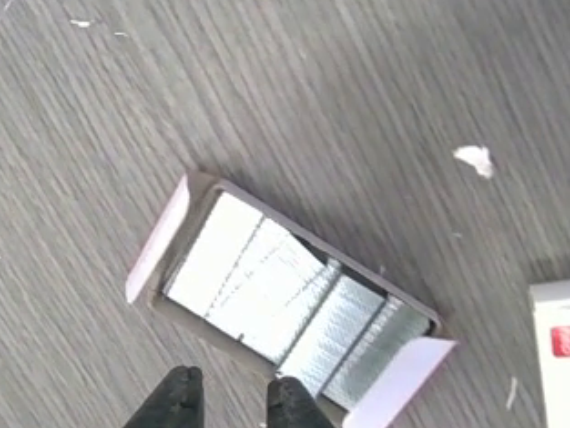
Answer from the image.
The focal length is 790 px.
For this image, is pixel (563, 150) less than 0.08 metres away from the camera?
Answer: no
Along the viewing direction, how far away is pixel (538, 283)?
Answer: 0.204 metres.
How far away from the viewer does pixel (24, 121) sit?
Answer: Its depth is about 0.214 metres.
Less than 0.29 metres between the lens and pixel (394, 135)?
Answer: yes
What's the z-distance of pixel (306, 112) from the camera?
Answer: I'd estimate 0.201 metres.
Please tell me the depth of pixel (99, 184) as seen from the camera.
Answer: Looks like 0.216 metres.
